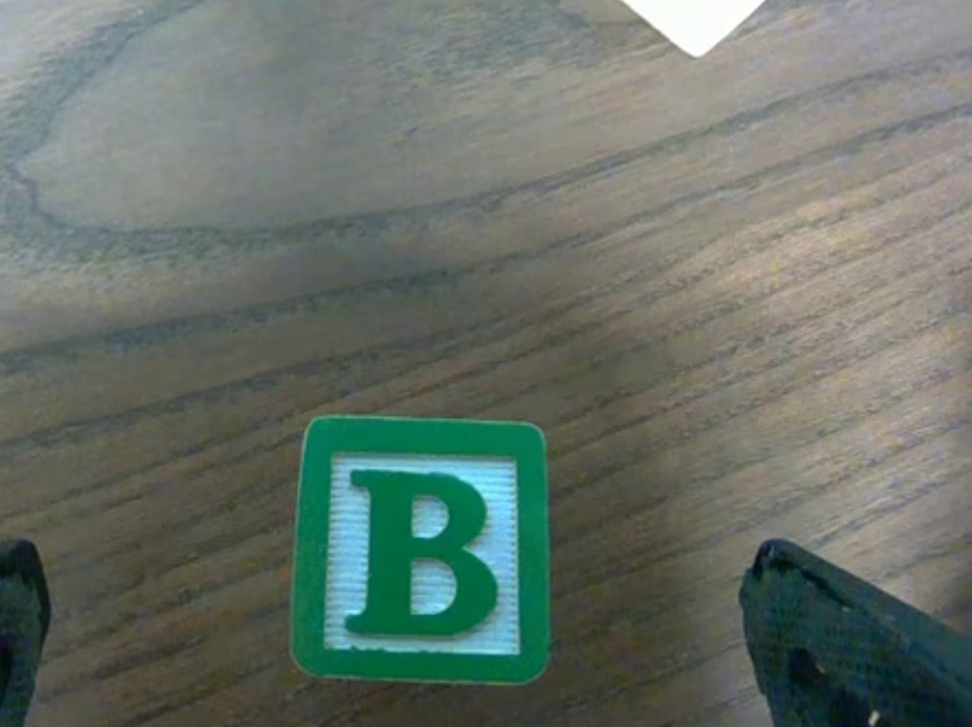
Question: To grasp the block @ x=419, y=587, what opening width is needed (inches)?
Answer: 1.2in

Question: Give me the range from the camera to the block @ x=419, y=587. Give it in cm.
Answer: 8.4cm

